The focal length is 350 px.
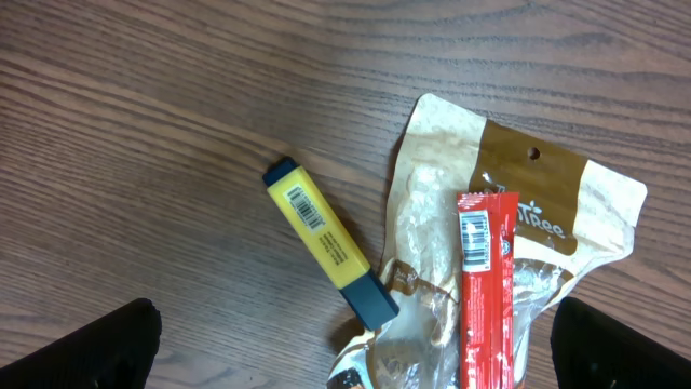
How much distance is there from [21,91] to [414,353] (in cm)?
28.2

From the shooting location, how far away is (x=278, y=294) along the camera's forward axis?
0.234 m

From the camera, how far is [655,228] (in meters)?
0.230

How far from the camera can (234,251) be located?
227 millimetres

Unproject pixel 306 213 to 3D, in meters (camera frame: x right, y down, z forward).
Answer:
(-0.024, 0.010, 0.205)

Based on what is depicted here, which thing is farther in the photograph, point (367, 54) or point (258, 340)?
point (258, 340)

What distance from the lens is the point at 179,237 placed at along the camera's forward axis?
225 millimetres

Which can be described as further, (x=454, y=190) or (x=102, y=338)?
(x=454, y=190)

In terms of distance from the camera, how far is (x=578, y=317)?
0.082m

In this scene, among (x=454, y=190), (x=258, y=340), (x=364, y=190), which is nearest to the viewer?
(x=454, y=190)

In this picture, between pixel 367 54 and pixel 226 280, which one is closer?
pixel 367 54

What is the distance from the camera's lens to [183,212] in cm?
22.1

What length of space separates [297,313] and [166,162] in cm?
12.9

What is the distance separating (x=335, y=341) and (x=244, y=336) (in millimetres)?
63

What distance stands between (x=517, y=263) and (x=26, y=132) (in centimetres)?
30.1

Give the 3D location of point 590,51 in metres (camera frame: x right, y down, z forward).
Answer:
(0.145, -0.086, 0.207)

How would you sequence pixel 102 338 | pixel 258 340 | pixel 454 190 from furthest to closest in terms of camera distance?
pixel 258 340 > pixel 454 190 > pixel 102 338

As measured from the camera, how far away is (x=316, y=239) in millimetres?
207

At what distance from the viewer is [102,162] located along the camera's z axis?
0.702ft

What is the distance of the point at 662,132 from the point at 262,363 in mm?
302

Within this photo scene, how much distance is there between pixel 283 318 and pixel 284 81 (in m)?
0.154

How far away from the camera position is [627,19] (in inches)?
8.03

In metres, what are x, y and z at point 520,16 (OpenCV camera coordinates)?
(0.102, -0.104, 0.203)
